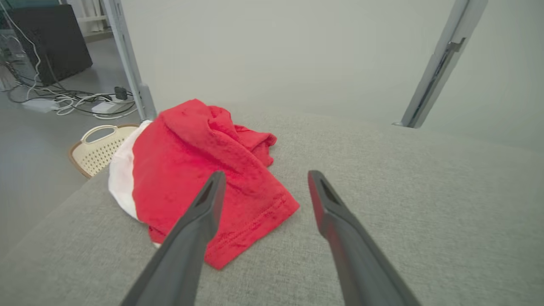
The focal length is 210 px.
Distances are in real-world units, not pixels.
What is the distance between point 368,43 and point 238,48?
0.396 m

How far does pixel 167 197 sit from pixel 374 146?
28.7 centimetres

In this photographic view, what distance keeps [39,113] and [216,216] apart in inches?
67.14

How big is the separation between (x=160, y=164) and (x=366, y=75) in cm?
64.6

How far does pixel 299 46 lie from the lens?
634 millimetres

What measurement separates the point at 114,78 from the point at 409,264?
6.992 feet

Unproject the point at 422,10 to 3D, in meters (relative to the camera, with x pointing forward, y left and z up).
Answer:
(0.515, -0.384, 0.387)

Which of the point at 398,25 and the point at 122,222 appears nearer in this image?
the point at 122,222

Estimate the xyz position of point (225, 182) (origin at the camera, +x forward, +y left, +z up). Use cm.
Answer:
(9.9, 2.3, -1.0)

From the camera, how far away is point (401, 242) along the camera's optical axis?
0.621ft

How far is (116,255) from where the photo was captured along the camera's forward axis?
0.579 ft

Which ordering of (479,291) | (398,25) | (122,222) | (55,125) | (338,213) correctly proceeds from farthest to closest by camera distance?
(55,125) > (398,25) > (122,222) > (479,291) > (338,213)

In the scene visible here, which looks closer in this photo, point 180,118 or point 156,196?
point 156,196

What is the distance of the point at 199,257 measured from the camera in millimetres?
72

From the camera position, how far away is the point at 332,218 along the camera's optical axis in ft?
0.253

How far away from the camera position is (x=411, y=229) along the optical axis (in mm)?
199

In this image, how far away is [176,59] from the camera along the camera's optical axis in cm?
75.0

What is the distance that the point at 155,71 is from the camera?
79.9cm

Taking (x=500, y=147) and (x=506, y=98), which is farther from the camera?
(x=506, y=98)

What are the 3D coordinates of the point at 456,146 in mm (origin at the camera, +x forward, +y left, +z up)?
(339, -305, 25)

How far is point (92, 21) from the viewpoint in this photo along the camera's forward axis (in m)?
2.994

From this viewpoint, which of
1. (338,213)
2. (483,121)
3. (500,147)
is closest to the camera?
(338,213)

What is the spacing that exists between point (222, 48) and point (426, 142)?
2.124ft
